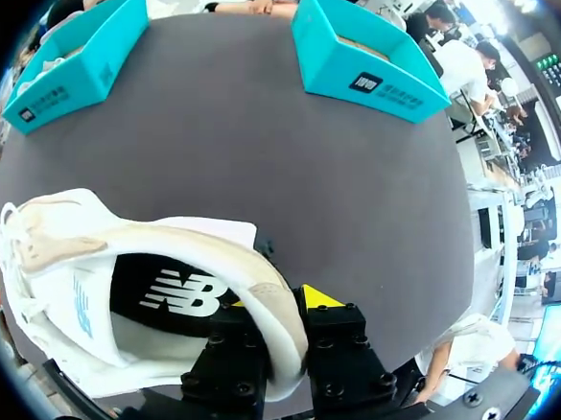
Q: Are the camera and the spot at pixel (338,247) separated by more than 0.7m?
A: No.
